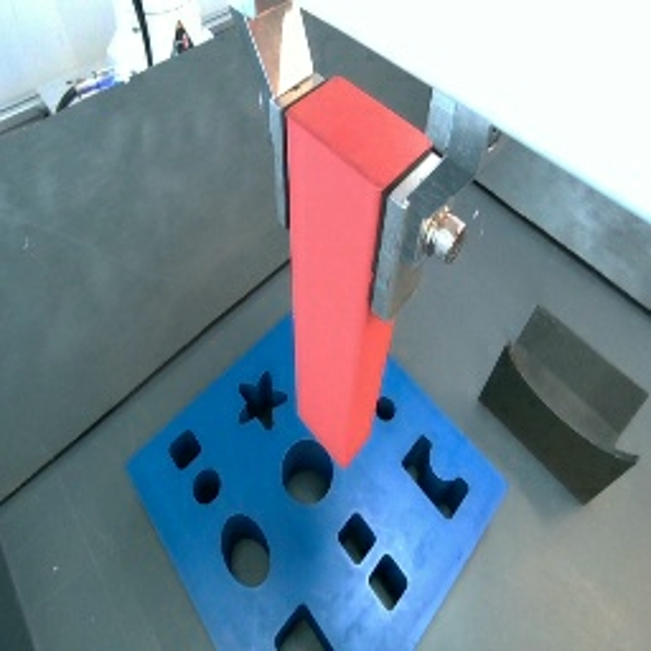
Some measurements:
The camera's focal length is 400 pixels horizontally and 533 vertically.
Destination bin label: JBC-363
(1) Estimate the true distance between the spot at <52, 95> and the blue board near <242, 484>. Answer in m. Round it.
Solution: 0.65 m
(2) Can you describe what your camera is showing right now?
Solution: A metal gripper holds a tall red block above a blue board with variously shaped holes, with a dark curved piece lying on the grey surface to the right.
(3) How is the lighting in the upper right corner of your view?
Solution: Very bright and washed out
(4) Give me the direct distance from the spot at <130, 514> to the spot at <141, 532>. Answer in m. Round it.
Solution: 0.02 m
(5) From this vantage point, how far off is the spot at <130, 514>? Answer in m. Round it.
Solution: 0.37 m
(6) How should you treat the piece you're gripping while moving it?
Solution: Hold it firmly and keep it upright
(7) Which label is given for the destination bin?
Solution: JBC-363
